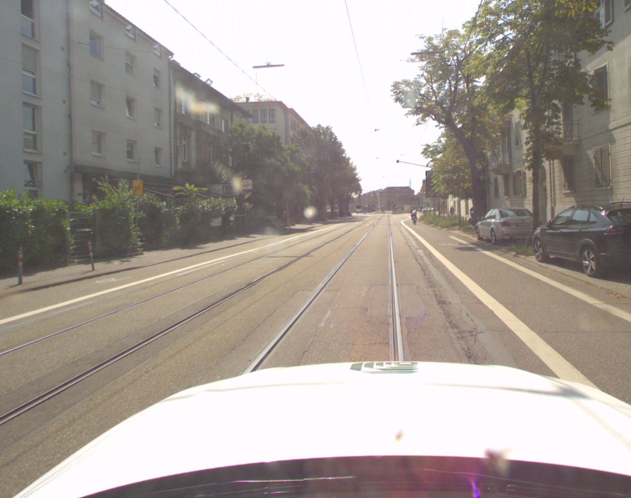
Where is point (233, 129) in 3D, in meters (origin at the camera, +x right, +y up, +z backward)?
(-7.43, 11.21, -39.63)

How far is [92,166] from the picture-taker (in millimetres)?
25346

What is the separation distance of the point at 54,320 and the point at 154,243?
52.5ft

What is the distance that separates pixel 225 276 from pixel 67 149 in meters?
17.8

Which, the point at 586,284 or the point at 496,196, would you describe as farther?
the point at 496,196

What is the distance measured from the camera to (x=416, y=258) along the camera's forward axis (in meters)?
12.3

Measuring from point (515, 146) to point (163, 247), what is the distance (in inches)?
900

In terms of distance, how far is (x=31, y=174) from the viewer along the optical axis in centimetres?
2193

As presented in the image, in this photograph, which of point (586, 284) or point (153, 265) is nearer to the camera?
point (586, 284)

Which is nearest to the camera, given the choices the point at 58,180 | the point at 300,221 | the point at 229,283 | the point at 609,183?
the point at 229,283

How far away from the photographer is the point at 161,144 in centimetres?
3213

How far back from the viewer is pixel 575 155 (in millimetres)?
18148

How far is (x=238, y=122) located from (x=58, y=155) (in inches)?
1047

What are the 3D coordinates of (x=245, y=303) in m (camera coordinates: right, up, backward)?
(-1.11, -0.87, -7.32)

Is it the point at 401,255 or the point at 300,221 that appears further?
the point at 300,221

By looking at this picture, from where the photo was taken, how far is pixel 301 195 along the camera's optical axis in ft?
140

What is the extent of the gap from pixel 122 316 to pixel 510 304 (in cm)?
597

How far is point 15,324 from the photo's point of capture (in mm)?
6881

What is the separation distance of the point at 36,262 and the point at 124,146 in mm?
15613

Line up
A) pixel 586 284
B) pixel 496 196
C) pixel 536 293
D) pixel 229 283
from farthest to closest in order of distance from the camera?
pixel 496 196, pixel 229 283, pixel 586 284, pixel 536 293

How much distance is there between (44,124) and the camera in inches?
868

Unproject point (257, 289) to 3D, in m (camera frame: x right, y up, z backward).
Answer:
(-1.07, -0.77, -8.56)

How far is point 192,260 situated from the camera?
1592 cm
